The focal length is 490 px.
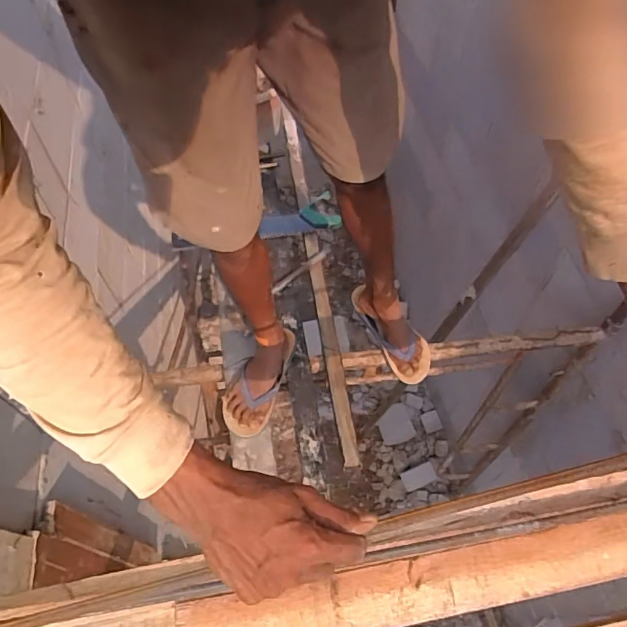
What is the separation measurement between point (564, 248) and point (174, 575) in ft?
5.144

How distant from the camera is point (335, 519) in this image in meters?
0.377

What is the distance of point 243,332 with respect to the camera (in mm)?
1230

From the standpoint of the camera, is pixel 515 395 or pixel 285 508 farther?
pixel 515 395

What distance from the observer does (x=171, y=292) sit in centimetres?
266.7

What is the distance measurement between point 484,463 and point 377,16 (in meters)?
2.172

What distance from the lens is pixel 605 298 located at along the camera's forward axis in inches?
55.95

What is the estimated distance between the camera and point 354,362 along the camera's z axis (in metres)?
1.253

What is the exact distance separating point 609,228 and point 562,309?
1.359m

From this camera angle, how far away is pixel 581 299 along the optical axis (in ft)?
4.976

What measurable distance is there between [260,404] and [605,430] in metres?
1.073

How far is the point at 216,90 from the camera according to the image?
61.3cm

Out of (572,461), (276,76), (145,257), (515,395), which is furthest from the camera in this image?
(145,257)

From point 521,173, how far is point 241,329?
5.096ft

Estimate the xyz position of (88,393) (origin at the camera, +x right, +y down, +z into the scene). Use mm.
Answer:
(-151, 55, 333)

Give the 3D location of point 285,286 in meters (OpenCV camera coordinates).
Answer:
(-0.072, -0.070, 1.339)

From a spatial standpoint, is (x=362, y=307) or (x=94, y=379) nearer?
(x=94, y=379)

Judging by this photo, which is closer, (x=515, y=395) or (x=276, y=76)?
(x=276, y=76)

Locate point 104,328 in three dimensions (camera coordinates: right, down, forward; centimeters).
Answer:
(-14.8, 1.2, 35.5)

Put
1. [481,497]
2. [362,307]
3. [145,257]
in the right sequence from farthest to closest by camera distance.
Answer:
[145,257]
[362,307]
[481,497]

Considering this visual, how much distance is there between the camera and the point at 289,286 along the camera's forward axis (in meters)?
1.337

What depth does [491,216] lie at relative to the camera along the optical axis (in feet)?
7.404

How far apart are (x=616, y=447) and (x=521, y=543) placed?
1.151 metres
